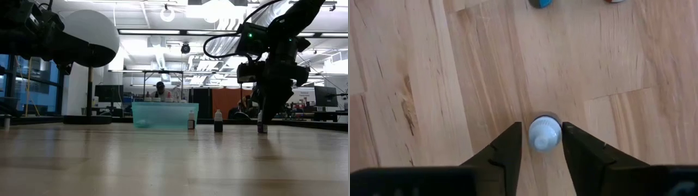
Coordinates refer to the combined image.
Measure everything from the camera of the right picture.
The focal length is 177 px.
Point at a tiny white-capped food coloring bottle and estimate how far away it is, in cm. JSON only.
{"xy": [544, 133], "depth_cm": 9.0}
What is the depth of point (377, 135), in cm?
15.3
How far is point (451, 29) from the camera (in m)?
0.140
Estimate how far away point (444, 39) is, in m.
0.142
